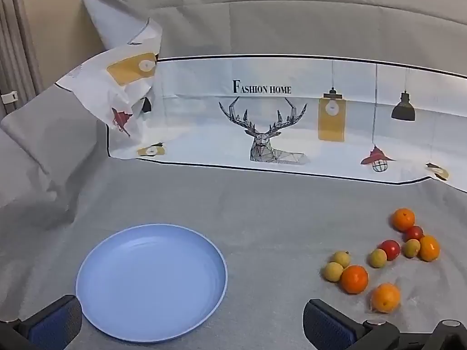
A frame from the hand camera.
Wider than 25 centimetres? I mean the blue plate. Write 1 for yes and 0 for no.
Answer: 0
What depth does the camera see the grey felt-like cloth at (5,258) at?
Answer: 41.4 centimetres
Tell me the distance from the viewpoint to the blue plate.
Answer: 44.3 centimetres
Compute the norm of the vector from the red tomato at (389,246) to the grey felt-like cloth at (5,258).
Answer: 54.4 centimetres
